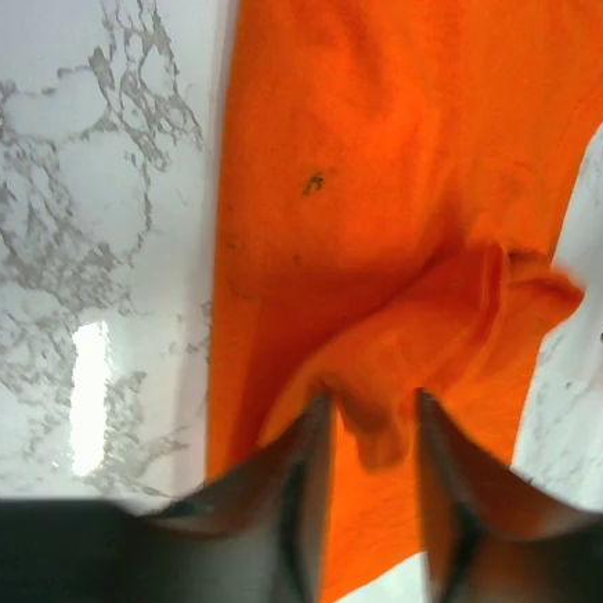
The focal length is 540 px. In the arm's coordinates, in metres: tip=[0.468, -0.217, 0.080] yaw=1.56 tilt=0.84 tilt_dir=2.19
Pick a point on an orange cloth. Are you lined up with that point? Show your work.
Orange cloth: at (407, 137)
Where the gripper would land if it went straight down: (256, 333)
Gap right in the picture ~ 0.062 m
Gap up in the picture ~ 0.063 m
Picture right, in the arm's axes = (cos(yaw), sin(yaw)) = (cos(1.56), sin(1.56)) = (0.011, 1.000)
Picture up, in the arm's axes = (-sin(yaw), cos(yaw)) = (-1.000, 0.011)
Move = gap right * picture right + gap up * picture up = 0.062 * (0.011, 1.000) + 0.063 * (-1.000, 0.011) = (-0.062, 0.063) m
Goal = tip + move = (0.468, -0.217) + (-0.062, 0.063) = (0.406, -0.154) m
Length of the move = sqrt((-0.062)**2 + 0.063**2) = 0.088 m
Lined up (within 0.02 m)? 0.088 >= 0.02, so no
